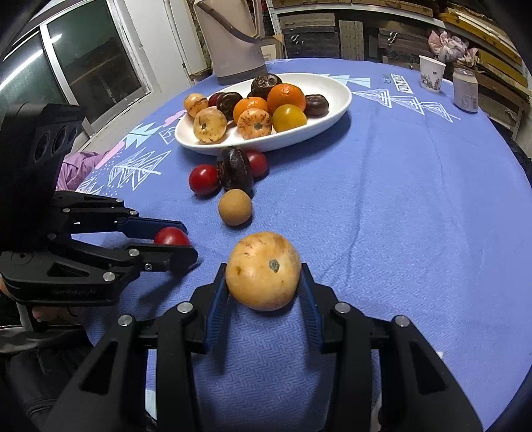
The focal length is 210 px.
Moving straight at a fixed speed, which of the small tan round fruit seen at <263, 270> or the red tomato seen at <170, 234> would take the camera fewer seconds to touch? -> the small tan round fruit
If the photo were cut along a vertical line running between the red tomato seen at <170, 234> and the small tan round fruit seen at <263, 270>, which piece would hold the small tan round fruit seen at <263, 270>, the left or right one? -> right
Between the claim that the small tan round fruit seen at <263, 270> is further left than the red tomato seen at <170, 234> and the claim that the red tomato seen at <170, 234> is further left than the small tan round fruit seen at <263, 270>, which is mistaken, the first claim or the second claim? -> the first claim
